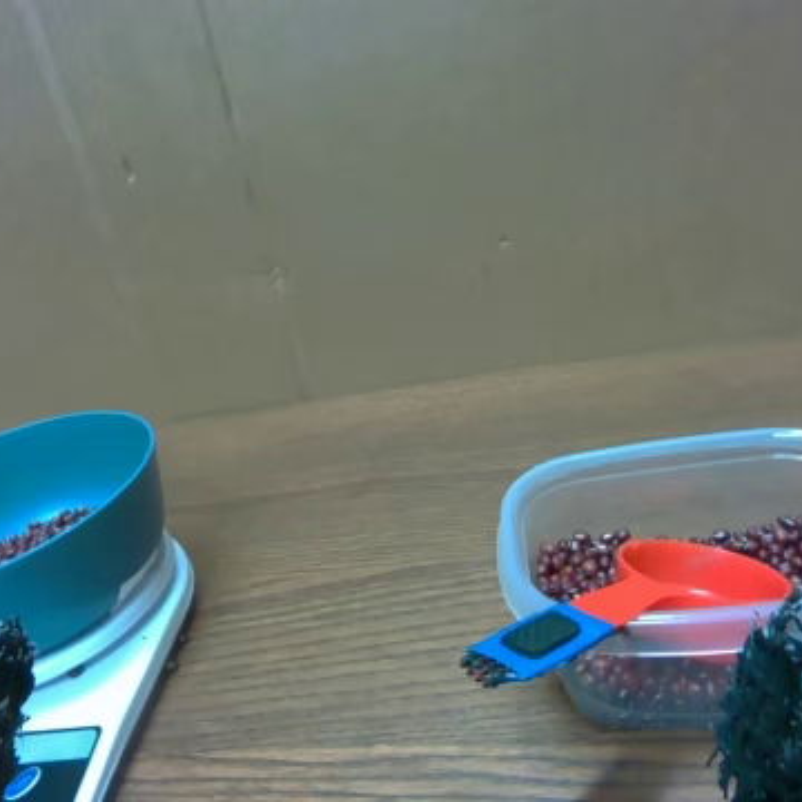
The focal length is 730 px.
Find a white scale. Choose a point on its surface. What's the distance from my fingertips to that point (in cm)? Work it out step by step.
Where the fingertips would meet: at (384, 663), depth ≈ 9.5 cm
White scale: at (96, 678), depth ≈ 34.8 cm
Forward = object depth - fingertip depth = 34.8 - 9.5 = 25.3 cm
Right of the fingertips ≈ -13.9 cm
Down from the fingertips ≈ 10.1 cm
Straight-line distance = sqrt(forward^2 + right^2 + down^2) = sqrt(25.3^2 + (-13.9)^2 + 10.1^2) = 30.6 cm
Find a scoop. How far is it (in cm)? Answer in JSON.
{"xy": [676, 575], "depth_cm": 28.2}
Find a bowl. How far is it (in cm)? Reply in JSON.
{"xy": [72, 460], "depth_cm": 44.5}
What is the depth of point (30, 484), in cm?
44.5
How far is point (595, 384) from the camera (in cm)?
57.1
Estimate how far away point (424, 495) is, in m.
0.479
